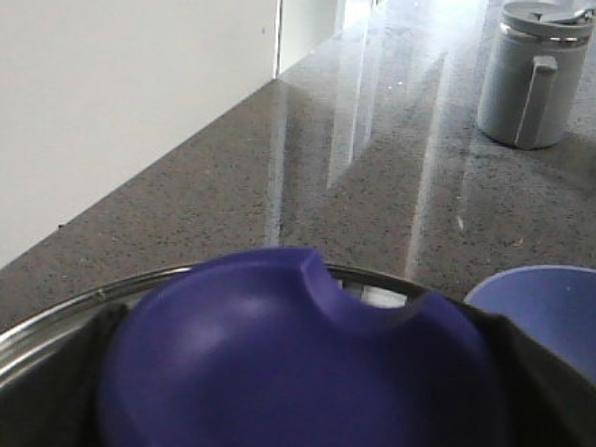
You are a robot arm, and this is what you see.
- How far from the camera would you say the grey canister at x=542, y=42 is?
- 60.3 centimeters
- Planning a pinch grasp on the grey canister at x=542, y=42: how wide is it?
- 8.0 centimeters
